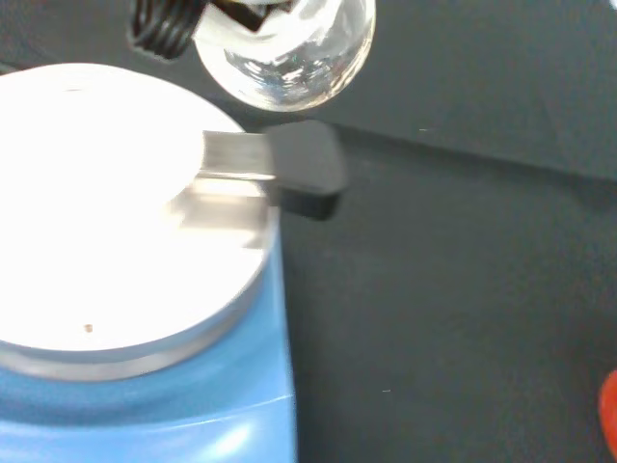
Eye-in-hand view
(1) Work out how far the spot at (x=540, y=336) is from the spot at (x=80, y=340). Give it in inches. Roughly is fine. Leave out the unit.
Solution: 11
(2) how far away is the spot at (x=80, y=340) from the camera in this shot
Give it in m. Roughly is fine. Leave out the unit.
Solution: 0.20
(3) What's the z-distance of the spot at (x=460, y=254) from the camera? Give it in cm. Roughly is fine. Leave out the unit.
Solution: 38
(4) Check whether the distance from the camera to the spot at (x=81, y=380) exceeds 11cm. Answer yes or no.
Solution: Yes.
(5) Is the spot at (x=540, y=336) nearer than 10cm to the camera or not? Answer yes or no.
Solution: No.
